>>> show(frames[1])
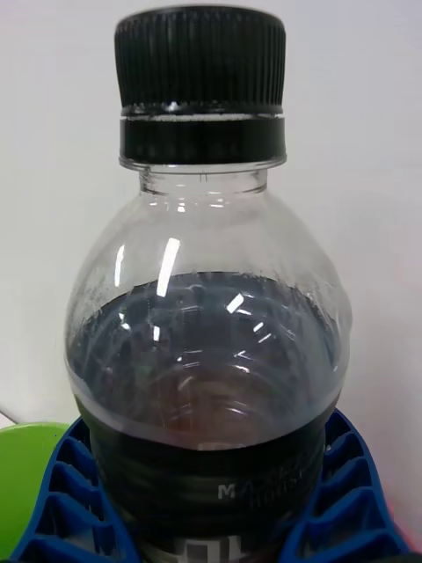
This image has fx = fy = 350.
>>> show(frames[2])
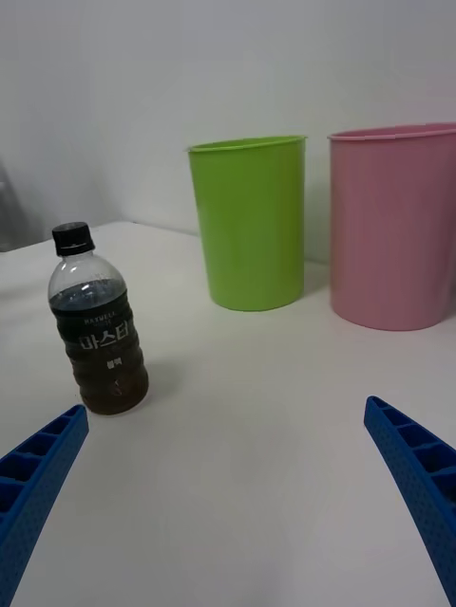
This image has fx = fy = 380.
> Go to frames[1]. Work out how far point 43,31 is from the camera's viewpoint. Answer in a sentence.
It's roughly 24.1 cm from the lens.
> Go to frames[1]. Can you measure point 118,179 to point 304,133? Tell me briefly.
About 13.6 cm apart.
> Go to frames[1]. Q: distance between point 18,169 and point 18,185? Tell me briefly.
~1.5 cm
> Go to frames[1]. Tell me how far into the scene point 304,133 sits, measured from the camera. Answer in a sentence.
Its depth is about 18.9 cm.
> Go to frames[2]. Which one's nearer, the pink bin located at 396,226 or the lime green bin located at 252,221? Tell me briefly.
Looks like the pink bin.
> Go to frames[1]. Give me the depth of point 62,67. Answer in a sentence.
I'd say 24.4 cm.
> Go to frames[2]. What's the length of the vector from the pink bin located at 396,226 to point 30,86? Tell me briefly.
Approximately 130.0 cm.
